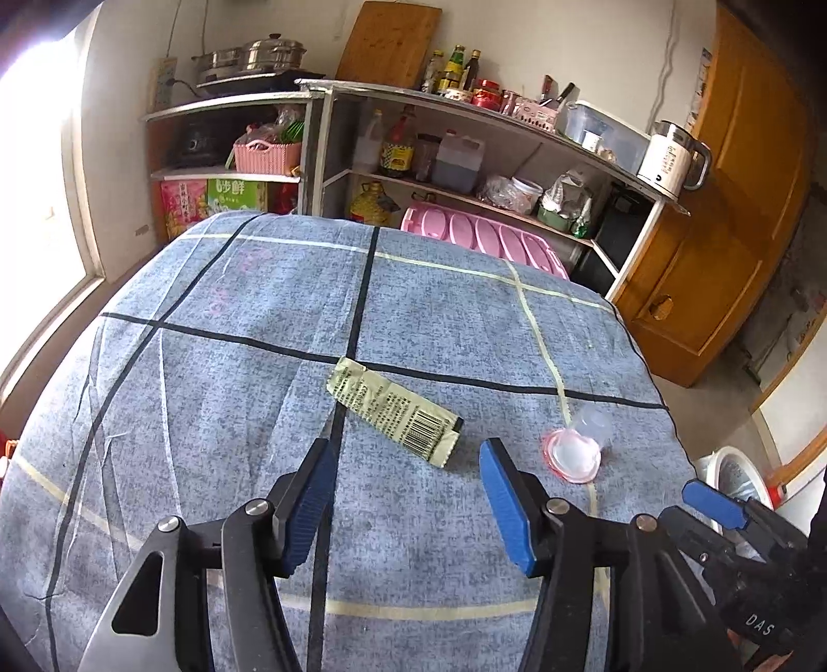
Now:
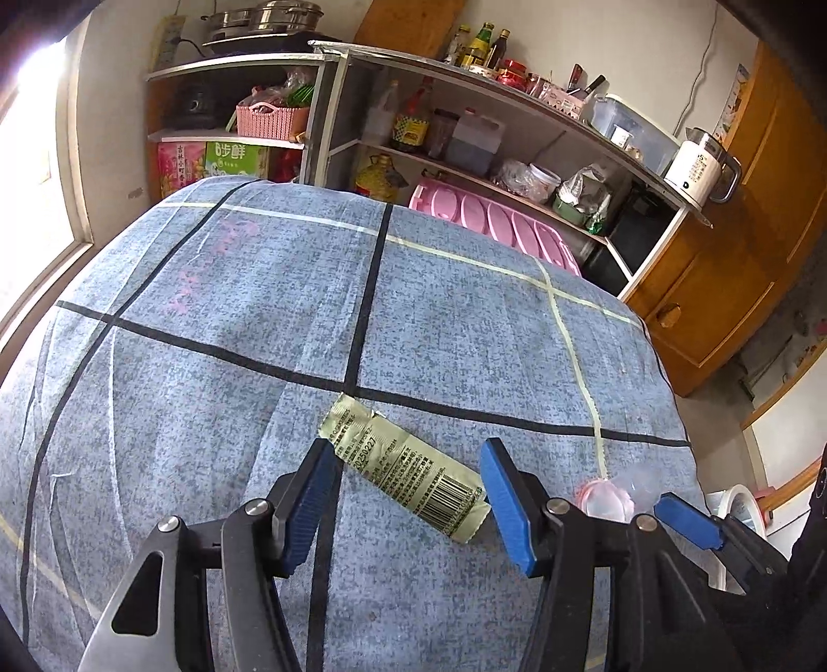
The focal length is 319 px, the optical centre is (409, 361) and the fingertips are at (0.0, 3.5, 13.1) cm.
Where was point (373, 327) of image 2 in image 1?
[366, 320]
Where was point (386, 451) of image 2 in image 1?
[375, 395]
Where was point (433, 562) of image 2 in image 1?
[417, 483]
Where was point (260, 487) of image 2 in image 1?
[283, 430]
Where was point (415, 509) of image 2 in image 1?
[399, 439]
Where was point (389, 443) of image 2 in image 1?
[377, 389]
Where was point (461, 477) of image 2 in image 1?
[432, 412]
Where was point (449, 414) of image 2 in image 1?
[427, 378]
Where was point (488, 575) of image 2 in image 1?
[464, 497]
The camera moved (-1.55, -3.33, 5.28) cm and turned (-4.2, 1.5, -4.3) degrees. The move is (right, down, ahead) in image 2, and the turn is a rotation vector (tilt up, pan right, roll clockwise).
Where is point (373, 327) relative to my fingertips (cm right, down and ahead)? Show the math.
Same point in image 1: (366, 320)
Lens distortion: small
With the camera's turn undone = (366, 320) rotated by (4.2, -1.5, 4.3) degrees = (361, 292)
Parallax in y = 292 - 327 = -35 px
Pixels from centre = 292 - 361 = -69 px
Depth = (focal length * move down - pixels from centre * move ahead) / parallax = (319 * (-3.33) - (-69) * 5.28) / (-35) = (-1062.27 - (-364.32)) / (-35) = -697.95 / (-35) = 19.9 cm
Right of the camera = (x - centre x) * depth / focal length = (373 - 409) * 19.9 / 319 = -2.2 cm
Down from the camera = (y - centre y) * depth / focal length = (327 - 361) * 19.9 / 319 = -2.1 cm
Offset = (right, down, depth) - fingertips = (-2.2, -2.1, 19.9) - (0.0, 3.5, 13.1) = (-2.2, -5.6, 6.8) cm
Between the fingers? no
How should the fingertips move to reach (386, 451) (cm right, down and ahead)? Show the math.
Same point in image 1: (375, 395)
Lens distortion: small
With the camera's turn undone = (375, 395) rotated by (4.2, -1.5, 4.3) degrees = (365, 369)
Parallax in y = 369 - 451 = -82 px
Pixels from centre = 369 - 361 = 8 px
Depth = (focal length * move down - pixels from centre * move ahead) / parallax = (319 * (-3.33) - 8 * 5.28) / (-82) = (-1062.27 - 42.24) / (-82) = -1104.51 / (-82) = 13.5 cm
Right of the camera = (x - centre x) * depth / focal length = (386 - 409) * 13.5 / 319 = -1.0 cm
Down from the camera = (y - centre y) * depth / focal length = (451 - 361) * 13.5 / 319 = 3.8 cm
Offset = (right, down, depth) - fingertips = (-1.0, 3.8, 13.5) - (0.0, 3.5, 13.1) = (-1.0, 0.3, 0.4) cm
Between the fingers? yes
